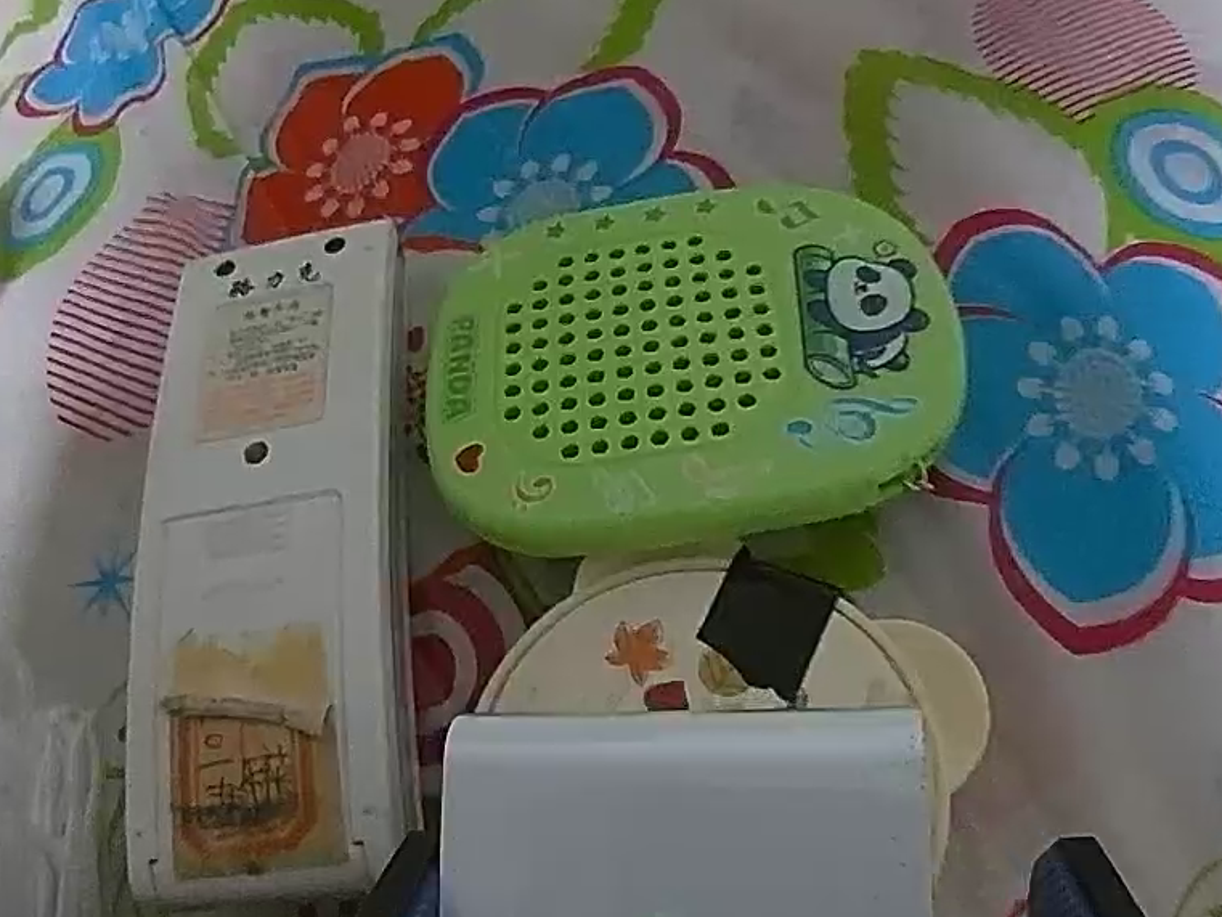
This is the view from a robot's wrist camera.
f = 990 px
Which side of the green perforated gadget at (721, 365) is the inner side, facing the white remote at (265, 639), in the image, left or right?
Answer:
Left
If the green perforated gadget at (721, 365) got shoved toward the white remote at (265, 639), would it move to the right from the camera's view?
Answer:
No
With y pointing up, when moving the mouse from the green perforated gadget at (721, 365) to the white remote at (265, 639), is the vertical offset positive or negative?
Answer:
Negative
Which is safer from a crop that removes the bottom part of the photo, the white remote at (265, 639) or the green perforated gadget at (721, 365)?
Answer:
The green perforated gadget
